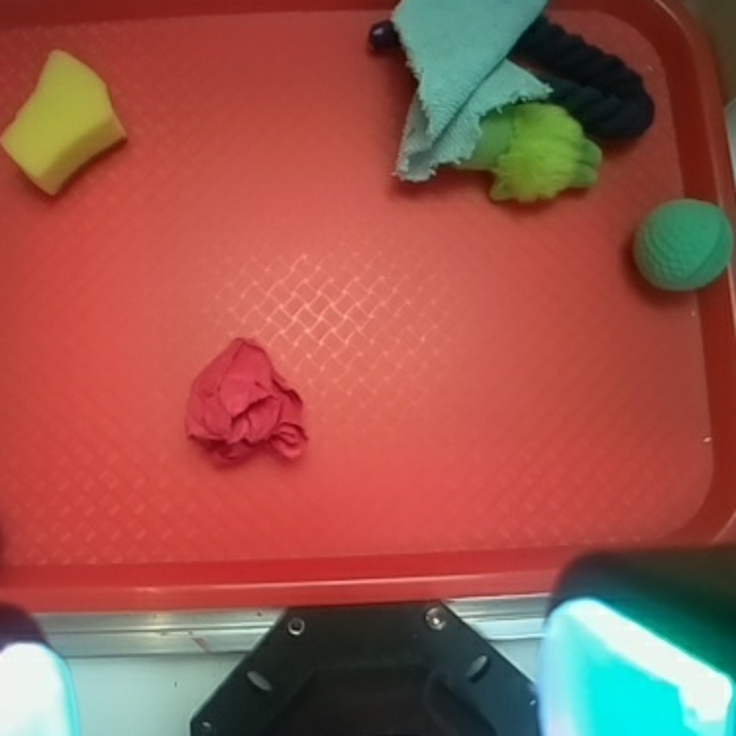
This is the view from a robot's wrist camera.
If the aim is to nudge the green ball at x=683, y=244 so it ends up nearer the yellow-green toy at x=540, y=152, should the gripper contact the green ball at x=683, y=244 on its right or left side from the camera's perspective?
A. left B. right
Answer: B
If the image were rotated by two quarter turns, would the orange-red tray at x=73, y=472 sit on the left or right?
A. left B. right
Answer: B
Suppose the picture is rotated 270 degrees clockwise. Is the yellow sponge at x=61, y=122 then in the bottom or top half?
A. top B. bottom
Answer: B
